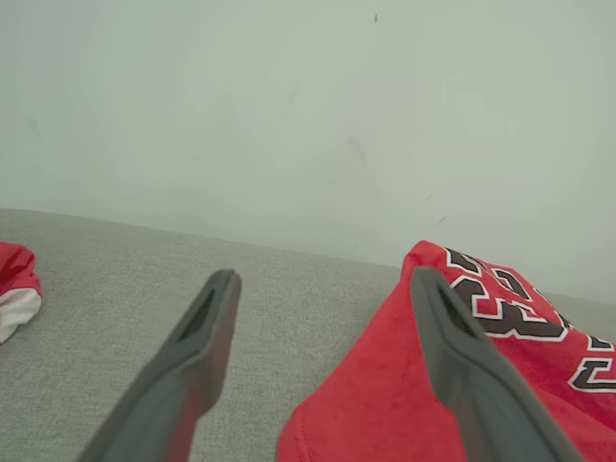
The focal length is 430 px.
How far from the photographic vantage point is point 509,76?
0.554 metres

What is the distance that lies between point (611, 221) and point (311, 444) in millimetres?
688

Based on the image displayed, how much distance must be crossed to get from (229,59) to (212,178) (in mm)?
156

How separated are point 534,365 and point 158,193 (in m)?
0.484

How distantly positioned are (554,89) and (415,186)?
22.5 cm

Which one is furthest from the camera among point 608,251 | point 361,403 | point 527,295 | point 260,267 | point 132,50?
point 608,251

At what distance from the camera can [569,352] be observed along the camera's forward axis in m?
0.268

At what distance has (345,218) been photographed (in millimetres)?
628

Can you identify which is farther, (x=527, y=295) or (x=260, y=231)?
(x=260, y=231)

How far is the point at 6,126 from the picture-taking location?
0.526 meters

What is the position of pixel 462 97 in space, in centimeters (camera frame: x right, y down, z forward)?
(20.5, -17.6, 56.2)

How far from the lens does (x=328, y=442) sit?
210mm

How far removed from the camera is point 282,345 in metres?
0.282

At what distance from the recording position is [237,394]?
24.1cm

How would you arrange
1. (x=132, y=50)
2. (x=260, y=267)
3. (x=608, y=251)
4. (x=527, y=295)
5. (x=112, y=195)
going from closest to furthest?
(x=527, y=295) → (x=260, y=267) → (x=132, y=50) → (x=112, y=195) → (x=608, y=251)

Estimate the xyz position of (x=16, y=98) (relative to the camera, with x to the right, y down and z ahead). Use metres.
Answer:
(-0.353, -0.160, 0.512)

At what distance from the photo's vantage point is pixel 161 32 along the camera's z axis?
1.615 feet

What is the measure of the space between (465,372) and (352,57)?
1.670ft

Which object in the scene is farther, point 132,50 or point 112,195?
point 112,195

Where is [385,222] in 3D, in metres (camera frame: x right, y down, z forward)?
(0.117, -0.012, 0.639)

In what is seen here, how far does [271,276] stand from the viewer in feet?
1.192

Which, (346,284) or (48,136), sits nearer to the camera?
(346,284)

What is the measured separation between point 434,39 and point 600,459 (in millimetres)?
466
